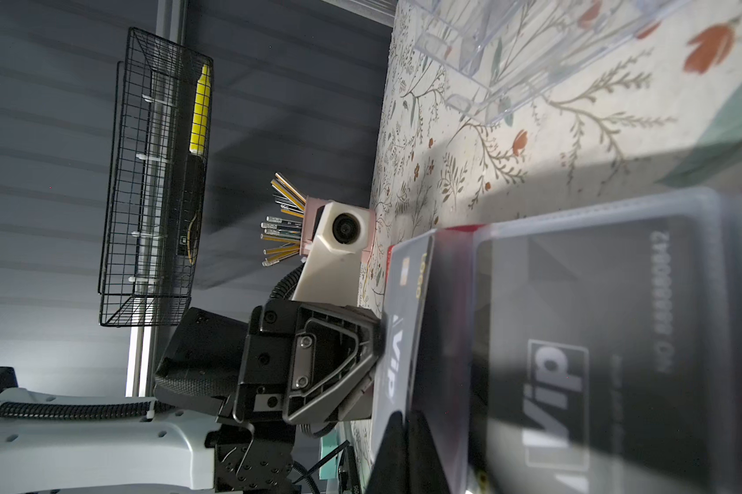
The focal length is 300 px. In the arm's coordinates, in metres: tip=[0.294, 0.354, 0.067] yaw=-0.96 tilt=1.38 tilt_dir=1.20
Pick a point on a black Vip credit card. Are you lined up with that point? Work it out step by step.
Black Vip credit card: pixel (555, 416)
Spot straight below the gripper: (464, 431)
Gap right in the image ≈ 0.035 m
Gap up in the image ≈ 0.003 m
Image right, in the arm's axes = (cos(yaw), sin(yaw)) = (cos(-0.96), sin(-0.96)) = (0.574, -0.819)
Image up, in the arm's axes = (-sin(yaw), cos(yaw)) = (0.819, 0.574)
Move = gap right × image right + gap up × image up = 0.035 × (0.574, -0.819) + 0.003 × (0.819, 0.574) = (0.023, -0.027) m
Target = tip + move = (0.294, 0.354) + (0.023, -0.027) = (0.317, 0.327) m
Length of the move = √(0.023² + (-0.027)²) = 0.035 m
Lined up (within 0.02 m)? 0.035 ≥ 0.02, so no
